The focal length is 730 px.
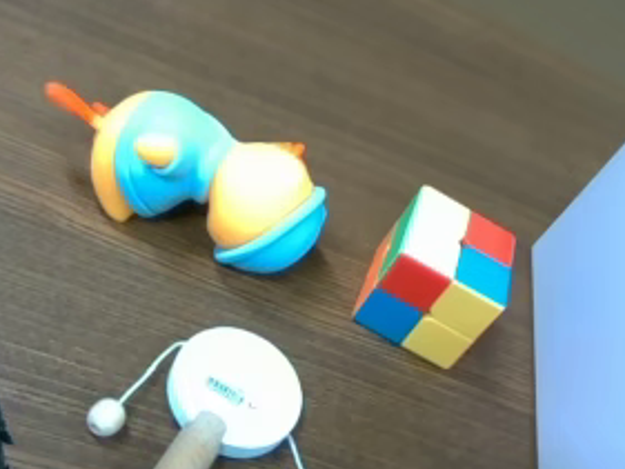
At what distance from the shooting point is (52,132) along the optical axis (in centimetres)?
32.8

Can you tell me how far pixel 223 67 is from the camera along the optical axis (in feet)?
1.353

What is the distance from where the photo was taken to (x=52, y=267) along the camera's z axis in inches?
11.12

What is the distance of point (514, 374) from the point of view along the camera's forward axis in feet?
1.120

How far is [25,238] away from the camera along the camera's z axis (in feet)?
0.941

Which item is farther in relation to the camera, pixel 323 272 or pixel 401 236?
pixel 323 272

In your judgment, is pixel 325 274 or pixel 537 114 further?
pixel 537 114

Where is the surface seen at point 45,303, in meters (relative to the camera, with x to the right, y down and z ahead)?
(-0.097, 0.025, 0.272)

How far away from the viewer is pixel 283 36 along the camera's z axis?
1.510ft

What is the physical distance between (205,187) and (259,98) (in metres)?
0.128

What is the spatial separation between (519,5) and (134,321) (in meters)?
0.454

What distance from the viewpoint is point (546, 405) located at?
325mm

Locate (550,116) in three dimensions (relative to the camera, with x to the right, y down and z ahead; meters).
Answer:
(0.182, -0.090, 0.535)

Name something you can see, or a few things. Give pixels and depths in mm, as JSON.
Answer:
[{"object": "colour cube", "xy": [434, 274], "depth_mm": 291}]

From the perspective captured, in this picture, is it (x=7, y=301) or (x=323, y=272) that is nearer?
(x=7, y=301)

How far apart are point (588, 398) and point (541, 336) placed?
2.59 inches

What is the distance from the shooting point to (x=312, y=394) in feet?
0.953

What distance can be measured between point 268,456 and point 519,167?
27.9 centimetres
